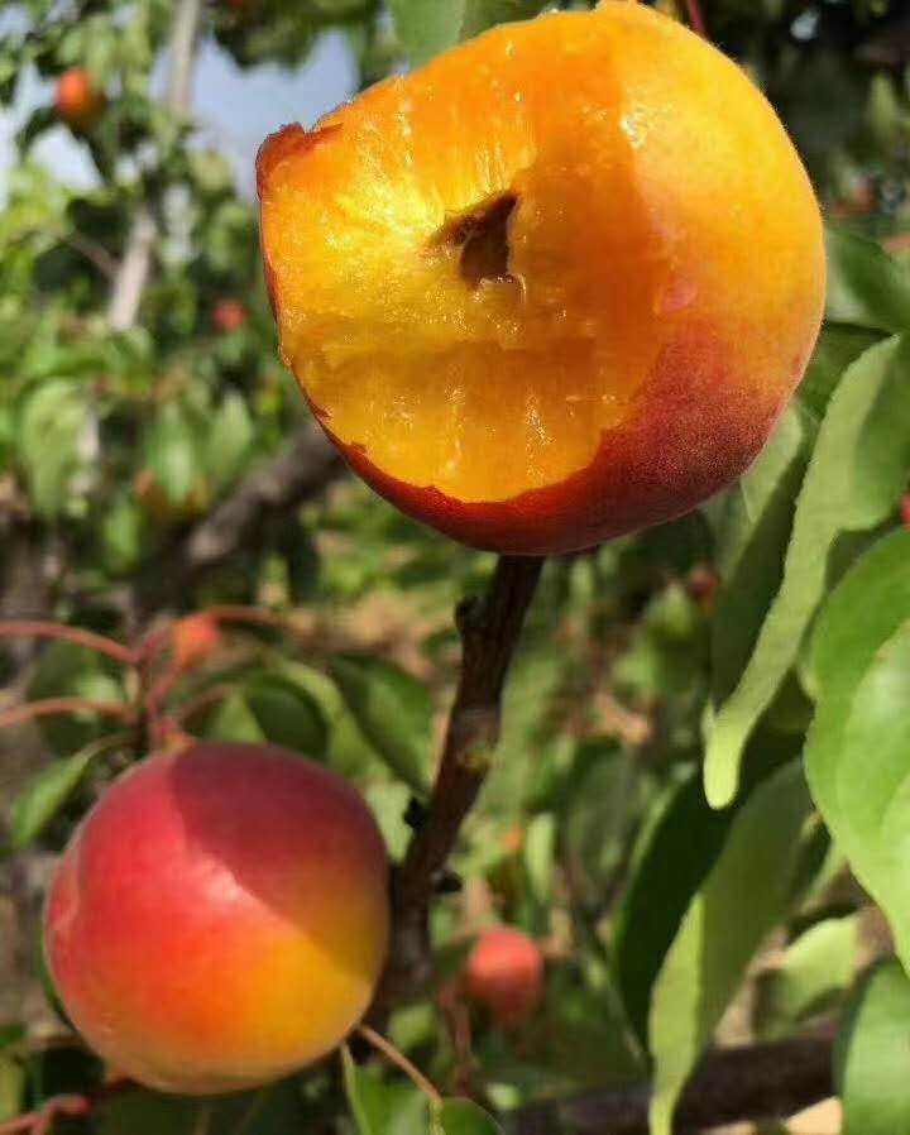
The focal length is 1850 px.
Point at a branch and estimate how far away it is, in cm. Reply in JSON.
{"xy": [459, 761], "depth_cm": 26.0}
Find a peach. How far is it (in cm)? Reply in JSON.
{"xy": [220, 918], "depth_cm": 28.1}
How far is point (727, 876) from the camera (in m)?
0.280
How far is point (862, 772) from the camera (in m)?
0.230
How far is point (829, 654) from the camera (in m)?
0.235
